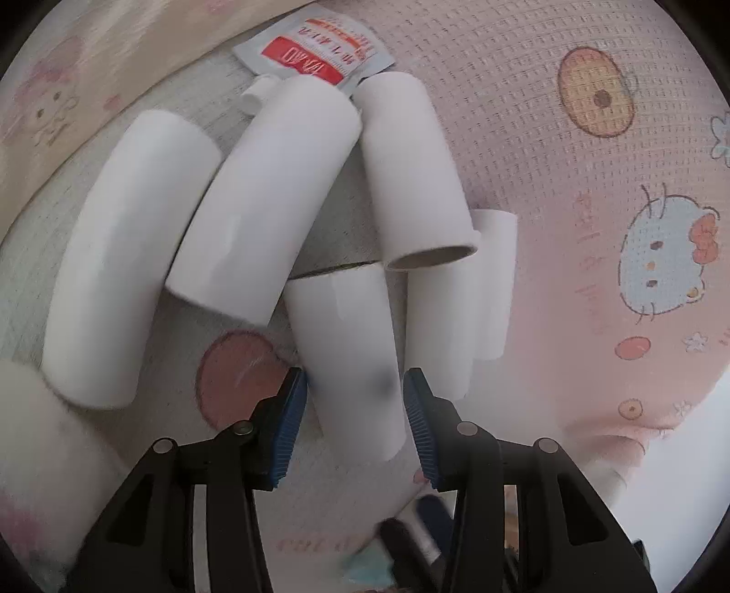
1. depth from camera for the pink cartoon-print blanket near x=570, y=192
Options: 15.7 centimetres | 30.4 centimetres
15.7 centimetres
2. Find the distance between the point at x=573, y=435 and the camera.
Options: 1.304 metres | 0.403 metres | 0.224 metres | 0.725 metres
0.403 metres
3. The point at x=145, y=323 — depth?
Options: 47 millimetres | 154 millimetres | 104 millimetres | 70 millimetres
70 millimetres
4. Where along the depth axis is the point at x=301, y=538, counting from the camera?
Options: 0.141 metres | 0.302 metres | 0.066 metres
0.141 metres
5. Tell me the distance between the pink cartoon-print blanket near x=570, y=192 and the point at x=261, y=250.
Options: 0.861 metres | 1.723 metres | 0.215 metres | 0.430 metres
0.215 metres
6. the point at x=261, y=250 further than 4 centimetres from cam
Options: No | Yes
Yes
